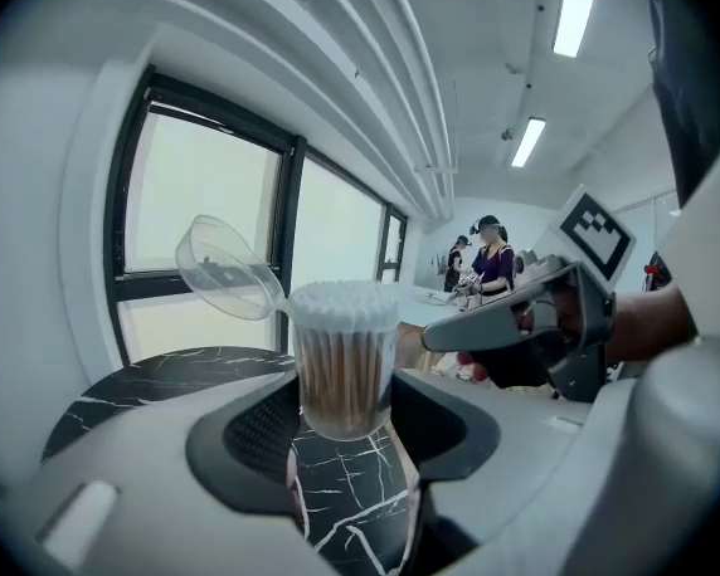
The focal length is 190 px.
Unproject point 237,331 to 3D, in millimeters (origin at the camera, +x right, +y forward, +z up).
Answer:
(-731, 996, -270)

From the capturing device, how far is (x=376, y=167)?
4.565 ft

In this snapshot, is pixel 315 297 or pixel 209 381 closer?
pixel 315 297

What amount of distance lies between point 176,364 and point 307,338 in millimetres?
665

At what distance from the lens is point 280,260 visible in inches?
43.24

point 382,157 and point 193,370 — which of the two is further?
point 382,157

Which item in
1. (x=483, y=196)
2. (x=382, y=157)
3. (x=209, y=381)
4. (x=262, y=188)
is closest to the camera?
(x=209, y=381)

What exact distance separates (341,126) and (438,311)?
1.379 metres

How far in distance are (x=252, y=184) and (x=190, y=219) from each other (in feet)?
1.283

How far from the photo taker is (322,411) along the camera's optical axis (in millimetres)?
95

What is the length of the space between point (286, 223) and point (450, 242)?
11.647ft

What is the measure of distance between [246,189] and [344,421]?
113.9 centimetres

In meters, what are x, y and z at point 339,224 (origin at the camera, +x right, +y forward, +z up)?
(-0.184, 1.657, 0.580)

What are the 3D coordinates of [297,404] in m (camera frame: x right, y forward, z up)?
(-0.035, 0.097, -0.068)

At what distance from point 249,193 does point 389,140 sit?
116.2 cm

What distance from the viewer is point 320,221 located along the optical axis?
142.4cm

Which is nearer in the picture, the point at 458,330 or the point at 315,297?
the point at 315,297

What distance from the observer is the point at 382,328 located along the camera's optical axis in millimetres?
82

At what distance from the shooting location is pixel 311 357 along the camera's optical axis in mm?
87

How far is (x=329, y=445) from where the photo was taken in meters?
0.334

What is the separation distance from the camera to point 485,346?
0.425ft

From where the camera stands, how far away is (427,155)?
1.407 meters

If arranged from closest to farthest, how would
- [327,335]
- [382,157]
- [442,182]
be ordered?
[327,335]
[382,157]
[442,182]
